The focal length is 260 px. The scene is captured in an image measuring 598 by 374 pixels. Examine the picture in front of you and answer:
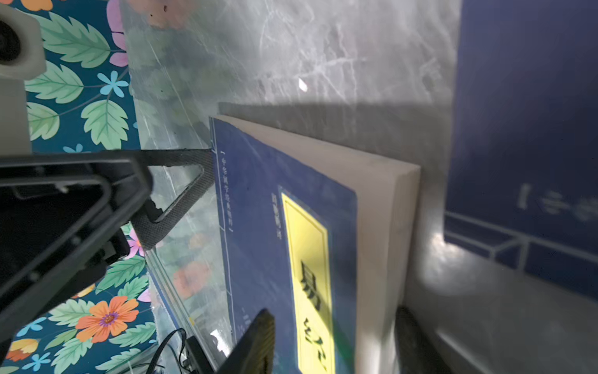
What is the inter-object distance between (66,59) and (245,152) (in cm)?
36.0

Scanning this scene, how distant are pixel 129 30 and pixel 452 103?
330 millimetres

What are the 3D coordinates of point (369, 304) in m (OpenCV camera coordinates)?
(0.023, 0.035, 0.084)

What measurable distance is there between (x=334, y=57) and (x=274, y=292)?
0.104 m

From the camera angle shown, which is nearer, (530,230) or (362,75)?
(530,230)

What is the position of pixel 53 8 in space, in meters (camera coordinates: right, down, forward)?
(-0.275, -0.190, 0.325)

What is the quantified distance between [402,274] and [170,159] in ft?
0.504

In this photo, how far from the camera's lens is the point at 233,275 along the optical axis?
0.177m

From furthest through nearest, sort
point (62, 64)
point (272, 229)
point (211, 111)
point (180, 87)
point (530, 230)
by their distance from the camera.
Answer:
point (62, 64) > point (180, 87) > point (211, 111) > point (272, 229) > point (530, 230)

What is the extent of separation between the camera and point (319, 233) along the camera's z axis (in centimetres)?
9.4

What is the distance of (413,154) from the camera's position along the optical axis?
0.249ft

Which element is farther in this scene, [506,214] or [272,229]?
[272,229]

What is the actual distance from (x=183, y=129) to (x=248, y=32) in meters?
0.122

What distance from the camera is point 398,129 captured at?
7.7 centimetres

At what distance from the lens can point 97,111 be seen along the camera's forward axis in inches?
15.33

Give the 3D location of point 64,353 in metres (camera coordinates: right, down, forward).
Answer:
(-0.386, 0.256, 0.507)

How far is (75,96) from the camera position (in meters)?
0.370

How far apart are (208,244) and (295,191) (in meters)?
0.166

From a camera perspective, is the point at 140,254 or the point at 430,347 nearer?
the point at 430,347

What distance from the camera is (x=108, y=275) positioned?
0.496 meters

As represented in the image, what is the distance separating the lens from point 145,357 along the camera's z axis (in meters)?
0.603

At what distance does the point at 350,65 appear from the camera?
8.6 cm

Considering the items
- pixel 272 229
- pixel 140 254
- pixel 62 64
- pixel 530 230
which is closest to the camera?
pixel 530 230
